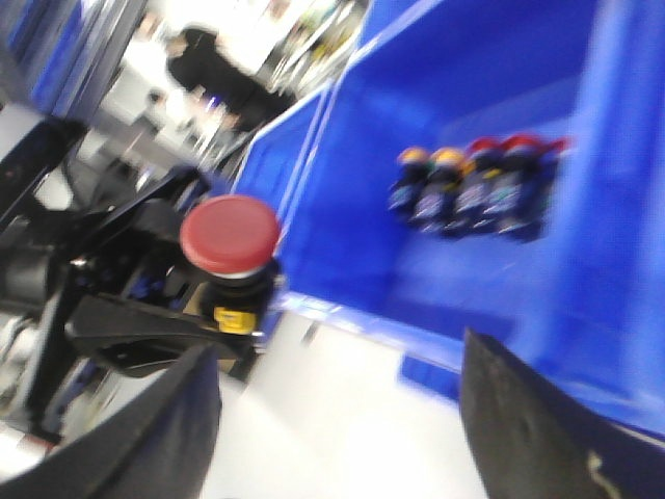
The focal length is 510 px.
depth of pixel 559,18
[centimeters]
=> Around 44.9 centimeters.
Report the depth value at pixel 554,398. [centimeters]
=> Roughly 8.4 centimeters.
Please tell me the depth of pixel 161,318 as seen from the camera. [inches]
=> Maybe 9.0 inches.
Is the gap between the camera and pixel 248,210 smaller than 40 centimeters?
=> yes
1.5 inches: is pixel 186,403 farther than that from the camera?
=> yes
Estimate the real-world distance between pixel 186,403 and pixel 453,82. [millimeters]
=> ~577 millimeters
